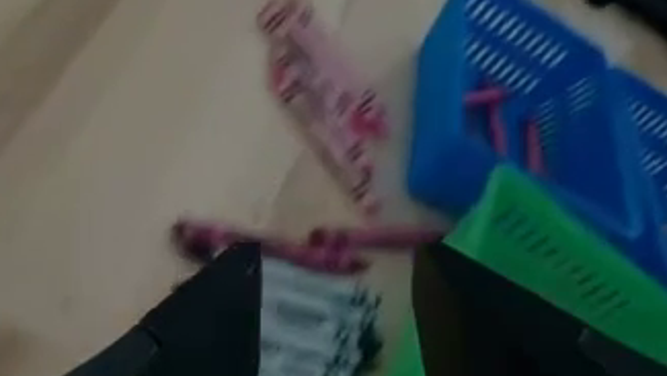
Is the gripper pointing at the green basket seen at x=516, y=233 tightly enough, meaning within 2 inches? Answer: no
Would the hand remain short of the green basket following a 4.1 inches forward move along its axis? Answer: yes
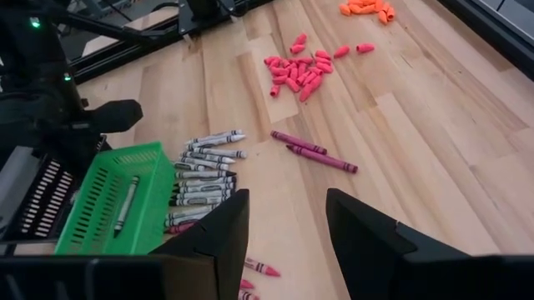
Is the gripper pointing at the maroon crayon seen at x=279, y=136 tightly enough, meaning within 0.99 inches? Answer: no
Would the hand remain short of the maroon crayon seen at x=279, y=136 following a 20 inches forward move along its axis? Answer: no
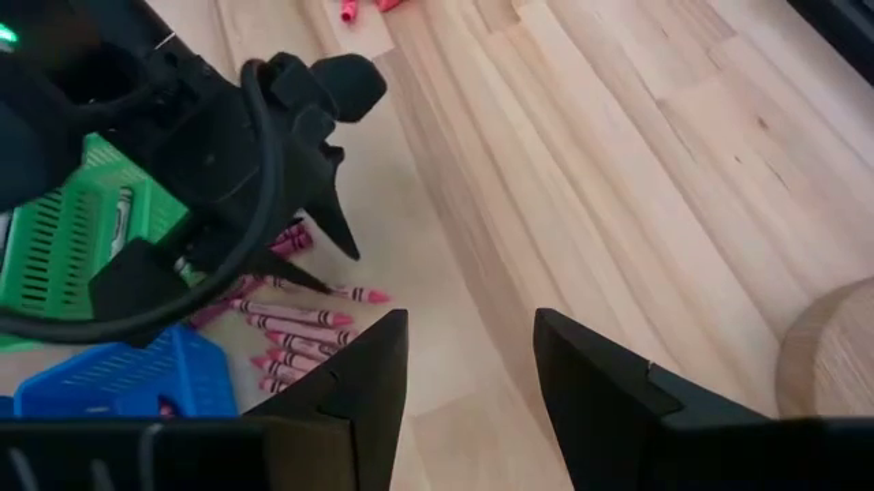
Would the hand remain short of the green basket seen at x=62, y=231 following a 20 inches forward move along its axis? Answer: no
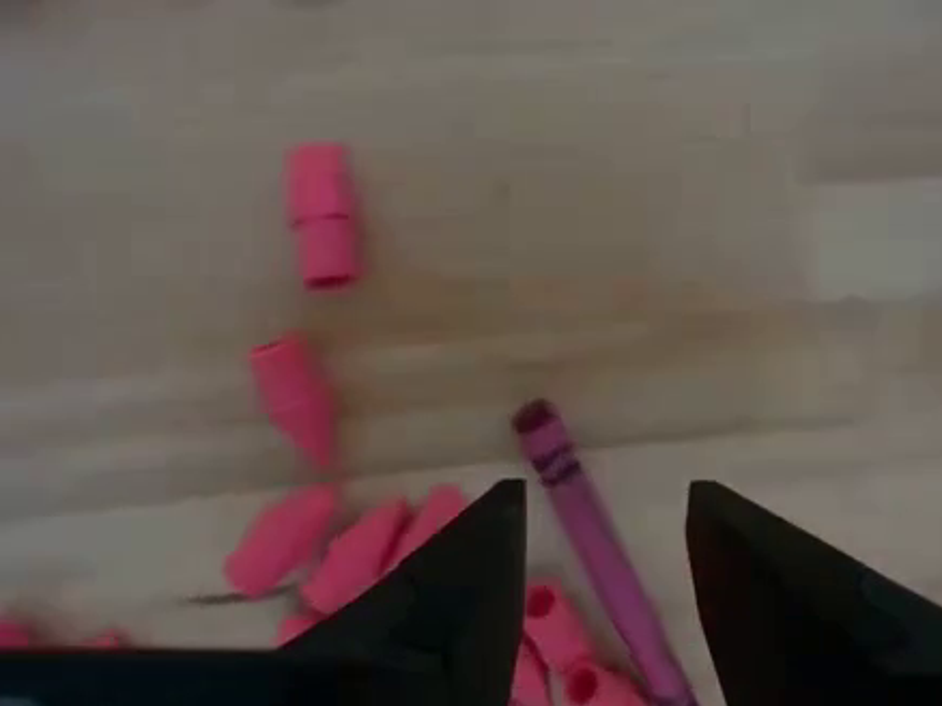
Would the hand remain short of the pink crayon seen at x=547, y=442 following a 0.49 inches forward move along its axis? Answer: yes
